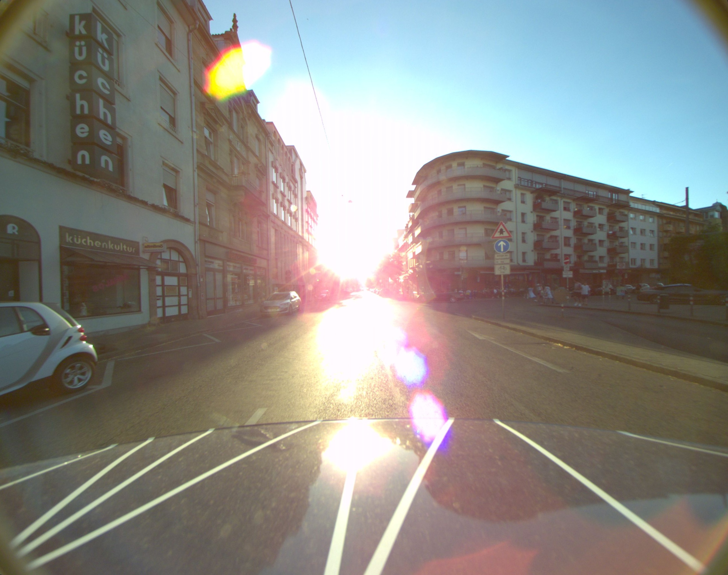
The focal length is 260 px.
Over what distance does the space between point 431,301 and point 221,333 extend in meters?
20.6

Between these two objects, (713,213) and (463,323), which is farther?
(713,213)

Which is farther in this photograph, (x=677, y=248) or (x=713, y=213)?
(x=713, y=213)

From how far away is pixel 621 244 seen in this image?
4767 cm

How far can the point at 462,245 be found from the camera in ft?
107

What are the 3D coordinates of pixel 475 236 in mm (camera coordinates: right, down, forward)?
(13989, -6858, 32413)

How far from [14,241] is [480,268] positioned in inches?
1379

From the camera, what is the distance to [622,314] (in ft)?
46.5

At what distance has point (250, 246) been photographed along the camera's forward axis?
67.5 ft

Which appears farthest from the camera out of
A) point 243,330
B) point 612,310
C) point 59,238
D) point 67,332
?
point 612,310

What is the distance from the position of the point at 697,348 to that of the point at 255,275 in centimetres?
2319

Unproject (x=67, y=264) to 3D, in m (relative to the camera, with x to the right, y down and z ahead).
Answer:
(-9.78, -0.84, 8.40)

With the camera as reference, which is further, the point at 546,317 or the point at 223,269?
the point at 223,269

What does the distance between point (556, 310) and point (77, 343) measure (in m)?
20.8

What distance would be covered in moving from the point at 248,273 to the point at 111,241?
1103 centimetres

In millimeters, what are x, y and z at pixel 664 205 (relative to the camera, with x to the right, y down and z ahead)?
(65404, -18410, 55821)

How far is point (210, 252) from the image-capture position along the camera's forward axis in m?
15.1

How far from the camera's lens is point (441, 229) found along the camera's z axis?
34.1m

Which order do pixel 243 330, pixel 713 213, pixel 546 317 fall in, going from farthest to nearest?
pixel 713 213 → pixel 546 317 → pixel 243 330

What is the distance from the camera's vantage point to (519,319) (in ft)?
37.8

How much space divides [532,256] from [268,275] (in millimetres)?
35828

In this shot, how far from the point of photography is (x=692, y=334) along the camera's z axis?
8.17 metres

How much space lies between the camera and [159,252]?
1046 cm
